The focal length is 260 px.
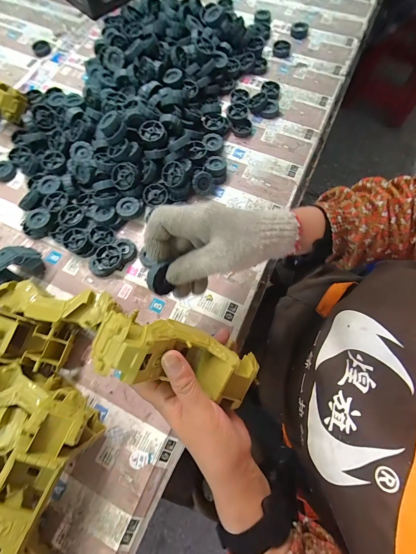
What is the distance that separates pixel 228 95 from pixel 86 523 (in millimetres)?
722

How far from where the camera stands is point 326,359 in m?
0.298

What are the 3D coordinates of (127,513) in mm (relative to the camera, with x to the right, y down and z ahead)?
(-98, 290, 318)

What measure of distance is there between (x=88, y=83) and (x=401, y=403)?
2.316 feet

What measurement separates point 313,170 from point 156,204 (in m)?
0.306

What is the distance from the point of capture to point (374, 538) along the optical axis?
18.9 centimetres

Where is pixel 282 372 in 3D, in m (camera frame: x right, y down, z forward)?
(0.113, 0.145, 0.394)

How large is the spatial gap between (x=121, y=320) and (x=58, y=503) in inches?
11.50

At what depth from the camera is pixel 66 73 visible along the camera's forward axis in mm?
564

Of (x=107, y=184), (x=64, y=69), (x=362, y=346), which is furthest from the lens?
(x=64, y=69)

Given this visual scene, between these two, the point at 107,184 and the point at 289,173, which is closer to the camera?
the point at 107,184

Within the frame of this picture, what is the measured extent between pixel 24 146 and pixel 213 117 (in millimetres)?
356

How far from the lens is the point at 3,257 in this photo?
36.3cm

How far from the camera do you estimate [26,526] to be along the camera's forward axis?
0.845 ft

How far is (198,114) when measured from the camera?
48.4 centimetres

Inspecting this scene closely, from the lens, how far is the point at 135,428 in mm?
344

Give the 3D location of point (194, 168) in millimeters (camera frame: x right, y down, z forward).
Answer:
(-23, -189, 450)

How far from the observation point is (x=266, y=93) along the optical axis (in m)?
0.500

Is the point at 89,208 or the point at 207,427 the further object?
the point at 89,208

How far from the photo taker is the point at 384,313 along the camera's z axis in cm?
24.5

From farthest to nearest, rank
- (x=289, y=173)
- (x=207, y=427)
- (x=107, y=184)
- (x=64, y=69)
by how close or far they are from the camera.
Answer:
(x=64, y=69) > (x=289, y=173) > (x=107, y=184) > (x=207, y=427)

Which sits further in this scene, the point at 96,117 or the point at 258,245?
the point at 96,117

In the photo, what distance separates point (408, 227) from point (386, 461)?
0.793 ft
